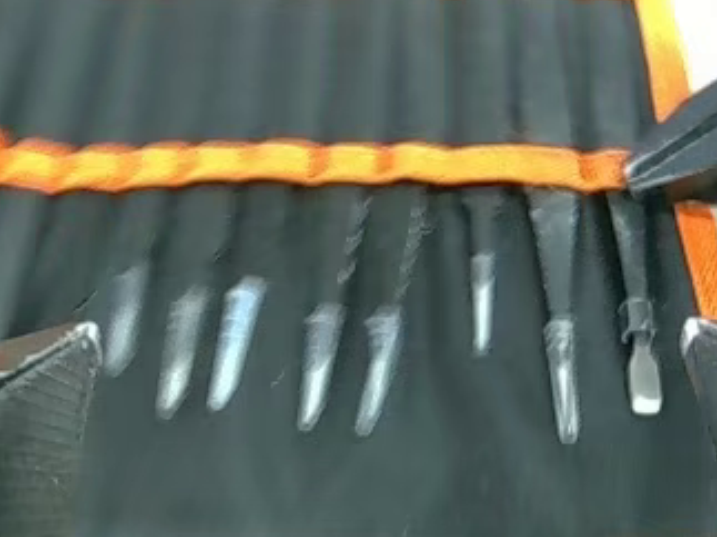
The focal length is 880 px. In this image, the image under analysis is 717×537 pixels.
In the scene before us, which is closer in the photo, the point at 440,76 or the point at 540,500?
the point at 540,500

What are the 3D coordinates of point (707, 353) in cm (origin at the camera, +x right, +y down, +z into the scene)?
(3.9, 1.0, 10.1)

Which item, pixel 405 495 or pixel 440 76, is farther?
pixel 440 76

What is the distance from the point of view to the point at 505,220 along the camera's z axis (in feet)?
0.652

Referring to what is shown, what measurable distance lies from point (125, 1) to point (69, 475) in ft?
0.560

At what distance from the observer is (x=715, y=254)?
0.191m

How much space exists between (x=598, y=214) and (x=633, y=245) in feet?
0.037

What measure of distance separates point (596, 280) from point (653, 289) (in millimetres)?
12

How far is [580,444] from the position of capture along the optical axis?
0.559 ft

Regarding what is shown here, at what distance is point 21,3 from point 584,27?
0.485 feet

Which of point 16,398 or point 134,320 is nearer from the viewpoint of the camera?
point 16,398

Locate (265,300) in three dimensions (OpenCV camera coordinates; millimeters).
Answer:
(-20, 7, 188)

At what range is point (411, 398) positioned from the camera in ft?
0.579

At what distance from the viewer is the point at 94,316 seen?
7.26 inches

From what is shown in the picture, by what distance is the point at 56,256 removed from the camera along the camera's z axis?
19.1 centimetres

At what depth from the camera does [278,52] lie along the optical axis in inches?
8.82

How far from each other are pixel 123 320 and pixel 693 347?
0.393ft

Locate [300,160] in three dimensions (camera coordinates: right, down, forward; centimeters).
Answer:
(-1.4, -2.5, 20.5)

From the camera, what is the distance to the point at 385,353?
18.2 centimetres

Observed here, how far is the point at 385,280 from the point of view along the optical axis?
7.54 inches

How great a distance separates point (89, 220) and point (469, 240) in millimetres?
85

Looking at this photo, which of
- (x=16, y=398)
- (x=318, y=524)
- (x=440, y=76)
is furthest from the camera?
(x=440, y=76)

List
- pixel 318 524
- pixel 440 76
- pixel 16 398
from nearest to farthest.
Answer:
pixel 16 398
pixel 318 524
pixel 440 76
